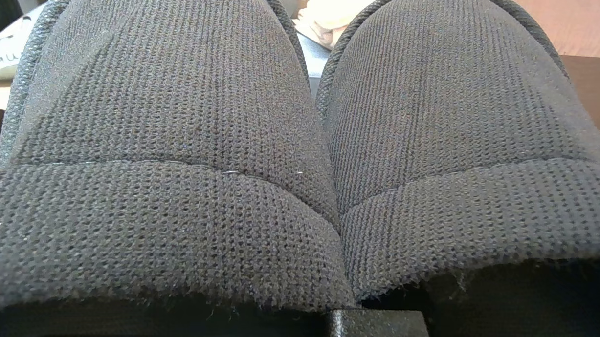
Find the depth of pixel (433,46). 95 millimetres
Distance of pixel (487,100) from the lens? 81 millimetres
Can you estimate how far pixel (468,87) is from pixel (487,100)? 6 millimetres
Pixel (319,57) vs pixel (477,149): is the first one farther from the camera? yes
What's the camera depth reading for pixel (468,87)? 85 millimetres
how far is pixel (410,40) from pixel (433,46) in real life 8 millimetres
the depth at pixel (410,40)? 99 millimetres
